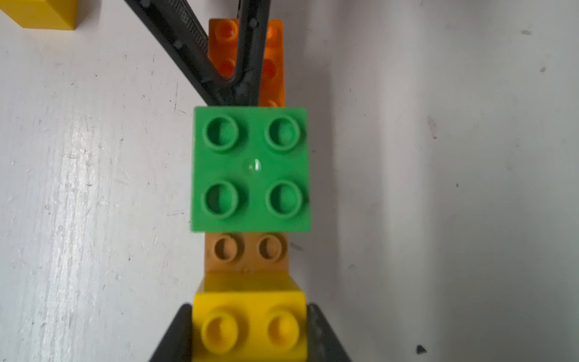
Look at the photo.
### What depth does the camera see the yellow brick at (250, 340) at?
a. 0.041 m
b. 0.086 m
b.

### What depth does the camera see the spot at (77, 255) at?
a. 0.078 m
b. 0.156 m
b.

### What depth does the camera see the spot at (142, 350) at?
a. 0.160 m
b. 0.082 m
a.

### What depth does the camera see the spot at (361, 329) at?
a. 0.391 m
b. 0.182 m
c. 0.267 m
b.

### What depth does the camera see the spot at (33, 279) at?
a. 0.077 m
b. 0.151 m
b.

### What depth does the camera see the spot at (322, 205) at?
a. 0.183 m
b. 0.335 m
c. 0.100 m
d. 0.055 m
a.

